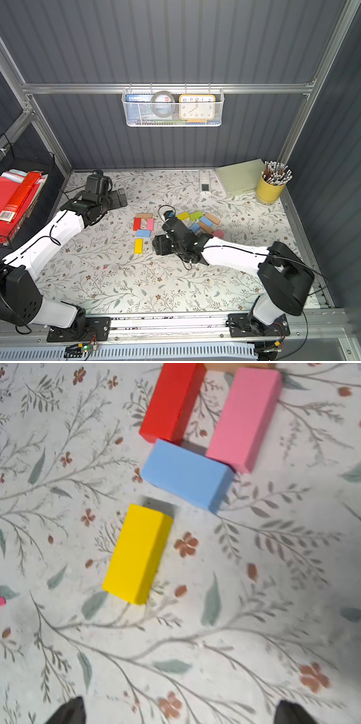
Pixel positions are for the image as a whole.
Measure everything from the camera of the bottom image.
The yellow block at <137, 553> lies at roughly 21.8 centimetres from the camera.
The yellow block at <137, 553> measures 3.3 centimetres across.
